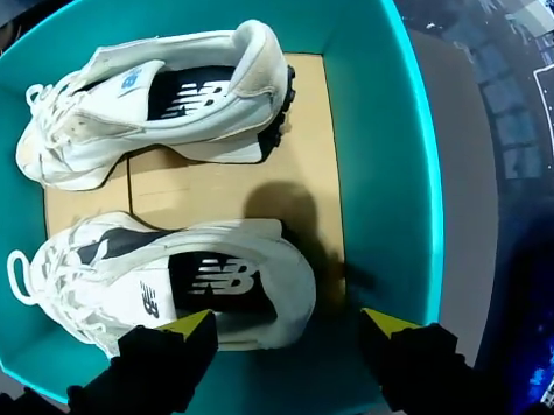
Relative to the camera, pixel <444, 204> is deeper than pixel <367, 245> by 73 mm.
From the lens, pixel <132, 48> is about 120 mm away.
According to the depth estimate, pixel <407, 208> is 128 mm from the camera.
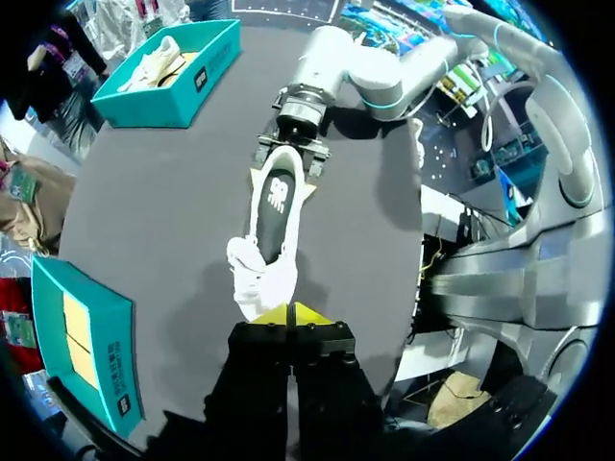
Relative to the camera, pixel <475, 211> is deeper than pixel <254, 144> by 364 mm.
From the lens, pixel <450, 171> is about 1539 mm away.
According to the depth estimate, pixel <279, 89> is 450 mm from the camera.
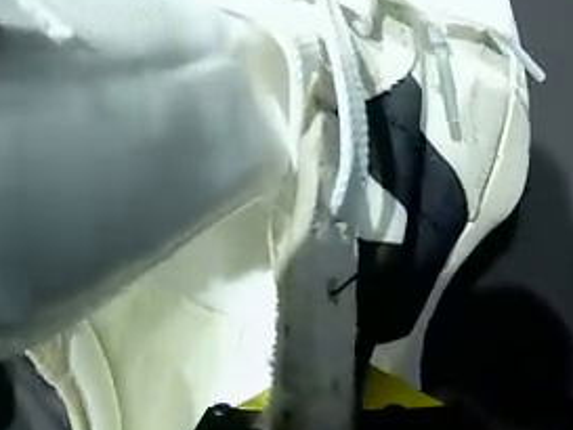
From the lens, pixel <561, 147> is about 186 mm away.
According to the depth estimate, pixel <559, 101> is 189 mm from the camera.
